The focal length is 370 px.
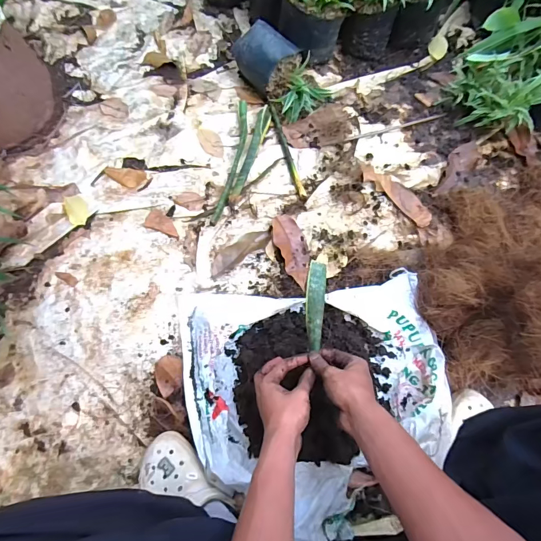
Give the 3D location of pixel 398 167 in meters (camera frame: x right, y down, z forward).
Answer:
(0.283, -0.227, 0.820)

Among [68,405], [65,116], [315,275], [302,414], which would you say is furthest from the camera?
[65,116]

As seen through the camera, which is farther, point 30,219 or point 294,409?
point 30,219

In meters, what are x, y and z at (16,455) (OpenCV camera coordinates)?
(-0.425, 0.310, 0.623)

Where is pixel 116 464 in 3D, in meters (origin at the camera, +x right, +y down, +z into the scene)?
(-0.255, 0.322, 0.619)

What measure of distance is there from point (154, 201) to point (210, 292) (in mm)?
225

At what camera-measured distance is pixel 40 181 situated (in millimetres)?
783

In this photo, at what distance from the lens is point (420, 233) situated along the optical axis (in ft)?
2.482

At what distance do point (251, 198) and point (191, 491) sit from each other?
531 millimetres

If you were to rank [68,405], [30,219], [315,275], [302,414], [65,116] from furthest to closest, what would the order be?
[65,116] > [30,219] > [68,405] > [315,275] > [302,414]

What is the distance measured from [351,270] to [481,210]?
0.902 ft

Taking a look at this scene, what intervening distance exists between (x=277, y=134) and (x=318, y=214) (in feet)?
0.714

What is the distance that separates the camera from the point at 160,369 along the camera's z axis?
66.0 cm

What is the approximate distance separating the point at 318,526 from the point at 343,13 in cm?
96.0

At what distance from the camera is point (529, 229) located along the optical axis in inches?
28.08

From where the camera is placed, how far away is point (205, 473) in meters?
0.572

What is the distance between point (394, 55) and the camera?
92.2 centimetres

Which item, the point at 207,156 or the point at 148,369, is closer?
the point at 148,369

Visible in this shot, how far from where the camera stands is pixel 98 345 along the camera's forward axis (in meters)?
0.673

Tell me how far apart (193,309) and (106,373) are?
18.9 centimetres

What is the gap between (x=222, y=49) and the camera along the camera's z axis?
0.913 metres

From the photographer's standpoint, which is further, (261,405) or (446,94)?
(446,94)

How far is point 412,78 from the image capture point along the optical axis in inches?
35.46
